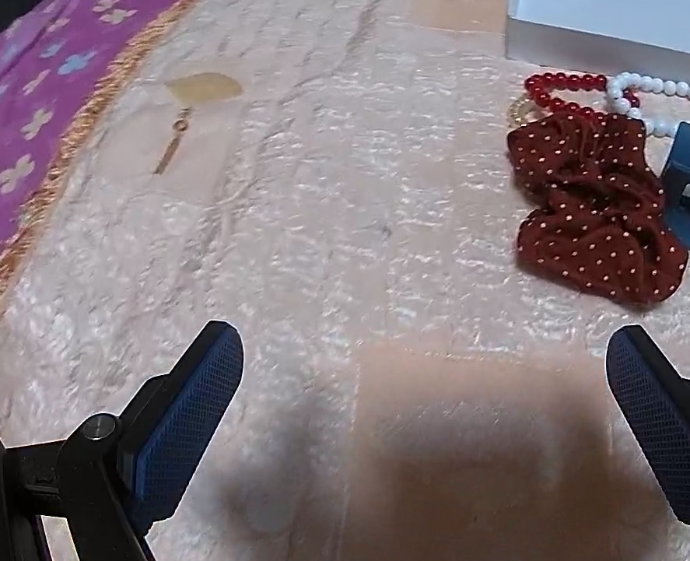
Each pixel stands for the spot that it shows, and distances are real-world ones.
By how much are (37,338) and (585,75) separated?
0.354 metres

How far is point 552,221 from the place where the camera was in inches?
6.88

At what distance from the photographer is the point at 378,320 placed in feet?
0.643

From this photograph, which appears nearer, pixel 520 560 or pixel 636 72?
pixel 520 560

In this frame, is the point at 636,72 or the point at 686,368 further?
the point at 636,72

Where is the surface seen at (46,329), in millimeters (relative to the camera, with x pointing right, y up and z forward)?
(-162, -32, 222)

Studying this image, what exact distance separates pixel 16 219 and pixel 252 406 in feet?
0.771

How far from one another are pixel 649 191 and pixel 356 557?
185mm

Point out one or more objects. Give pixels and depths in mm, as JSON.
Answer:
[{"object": "small earring", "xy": [174, 145], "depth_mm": 283}, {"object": "dark red dotted scrunchie", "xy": [594, 219], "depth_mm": 167}]

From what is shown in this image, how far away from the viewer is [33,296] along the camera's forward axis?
9.31 inches

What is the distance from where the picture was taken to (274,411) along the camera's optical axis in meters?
0.183

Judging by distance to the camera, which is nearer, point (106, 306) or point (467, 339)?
point (467, 339)

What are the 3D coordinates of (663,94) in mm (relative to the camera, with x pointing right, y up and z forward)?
(201, 114, 239)

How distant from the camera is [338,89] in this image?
0.283m

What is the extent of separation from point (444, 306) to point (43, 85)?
45.2 cm

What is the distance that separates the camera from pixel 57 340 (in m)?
0.218

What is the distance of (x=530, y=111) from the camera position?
0.814 ft

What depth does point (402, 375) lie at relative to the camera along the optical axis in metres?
0.181
